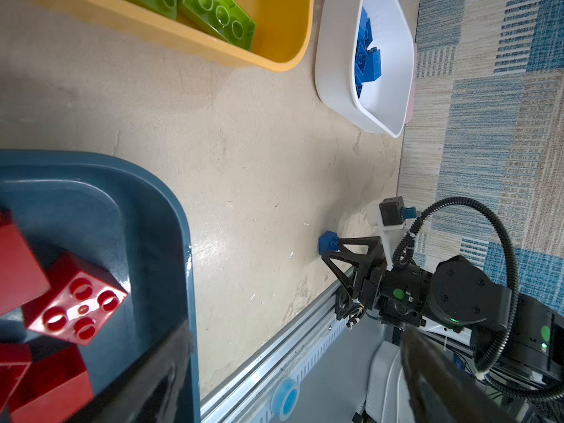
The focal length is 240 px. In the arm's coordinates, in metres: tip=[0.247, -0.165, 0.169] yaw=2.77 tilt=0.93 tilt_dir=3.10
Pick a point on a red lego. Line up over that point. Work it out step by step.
Red lego: at (70, 313)
Spot straight below the gripper: (188, 272)
Offset right in the image ≈ -0.053 m
Offset up in the image ≈ -0.011 m
Image right, in the arm's axes = (cos(yaw), sin(yaw)) = (cos(2.77), sin(2.77)) = (-0.932, 0.363)
Image up, in the arm's axes = (-sin(yaw), cos(yaw)) = (-0.363, -0.932)
Move = offset right × image right + offset up × image up = -0.053 × (-0.932, 0.363) + (-0.011) × (-0.363, -0.932) = (0.053, -0.009) m
Goal = tip + move = (0.247, -0.165) + (0.053, -0.009) = (0.300, -0.174) m
Distance to move = √(0.053² + (-0.009)²) = 0.054 m
Lined up before the move (within 0.02 m)? 0.054 ≥ 0.02, so no
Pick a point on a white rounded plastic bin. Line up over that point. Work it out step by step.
White rounded plastic bin: at (333, 64)
Spot straight below the gripper: (188, 272)
Offset right in the image ≈ 0.211 m
Offset up in the image ≈ 0.170 m
Image right, in the arm's axes = (cos(yaw), sin(yaw)) = (cos(2.77), sin(2.77)) = (-0.932, 0.363)
Image up, in the arm's axes = (-sin(yaw), cos(yaw)) = (-0.363, -0.932)
Move = offset right × image right + offset up × image up = 0.211 × (-0.932, 0.363) + 0.170 × (-0.363, -0.932) = (-0.258, -0.082) m
Goal = tip + move = (0.247, -0.165) + (-0.258, -0.082) = (-0.011, -0.247) m
Distance to move = √((-0.258)² + (-0.082)²) = 0.271 m
Lined up before the move (within 0.02 m)? 0.271 ≥ 0.02, so no
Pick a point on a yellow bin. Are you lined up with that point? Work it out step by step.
Yellow bin: at (282, 18)
Spot straight below the gripper: (188, 272)
Offset right in the image ≈ 0.113 m
Offset up in the image ≈ 0.180 m
Image right, in the arm's axes = (cos(yaw), sin(yaw)) = (cos(2.77), sin(2.77)) = (-0.932, 0.363)
Image up, in the arm's axes = (-sin(yaw), cos(yaw)) = (-0.363, -0.932)
Move = offset right × image right + offset up × image up = 0.113 × (-0.932, 0.363) + 0.180 × (-0.363, -0.932) = (-0.171, -0.127) m
Goal = tip + move = (0.247, -0.165) + (-0.171, -0.127) = (0.076, -0.292) m
Distance to move = √((-0.171)² + (-0.127)²) = 0.213 m
Lined up (within 0.02 m)? 0.213 ≥ 0.02, so no
